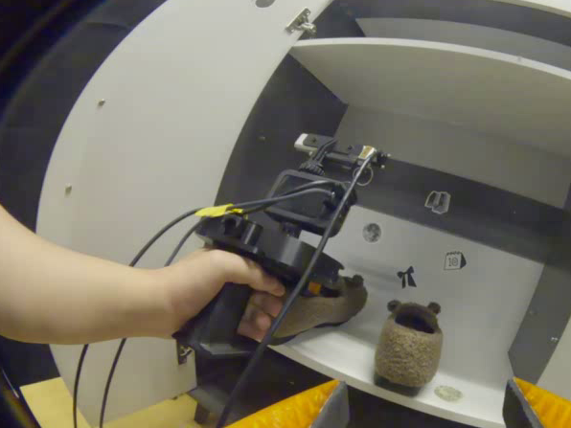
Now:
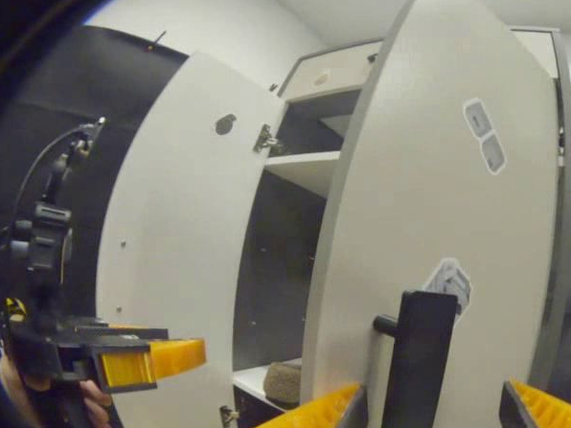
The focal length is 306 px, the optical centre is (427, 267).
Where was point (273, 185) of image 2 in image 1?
[290, 69]
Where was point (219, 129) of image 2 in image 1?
[260, 2]
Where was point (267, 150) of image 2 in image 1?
[300, 33]
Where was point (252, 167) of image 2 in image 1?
[279, 45]
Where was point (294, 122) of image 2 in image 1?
[332, 15]
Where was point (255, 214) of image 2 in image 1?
[264, 99]
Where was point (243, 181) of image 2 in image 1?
[264, 58]
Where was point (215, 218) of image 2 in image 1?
[220, 91]
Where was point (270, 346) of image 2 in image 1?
hidden
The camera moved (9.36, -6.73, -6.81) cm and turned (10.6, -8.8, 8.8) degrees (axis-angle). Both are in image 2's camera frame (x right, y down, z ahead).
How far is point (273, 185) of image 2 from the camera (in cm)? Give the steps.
Match in image 1: (290, 69)
Lens distortion: too large to triangulate
Estimated depth ≈ 51.4 cm
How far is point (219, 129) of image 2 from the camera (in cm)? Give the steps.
Match in image 1: (260, 2)
Lens distortion: too large to triangulate
Estimated depth ≈ 35.5 cm
